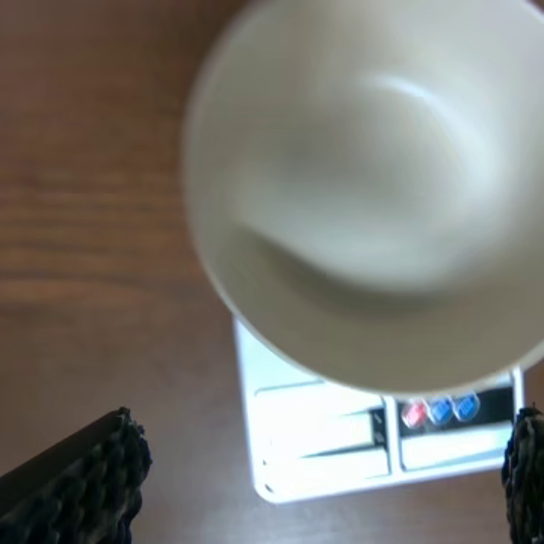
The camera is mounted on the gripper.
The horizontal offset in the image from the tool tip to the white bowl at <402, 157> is 3.7 cm right.
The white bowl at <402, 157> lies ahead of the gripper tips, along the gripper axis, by 17.7 cm.
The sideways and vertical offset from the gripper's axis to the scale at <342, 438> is 0.7 cm right and 12.0 cm down.
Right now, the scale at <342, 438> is 17.1 cm from the gripper tips.
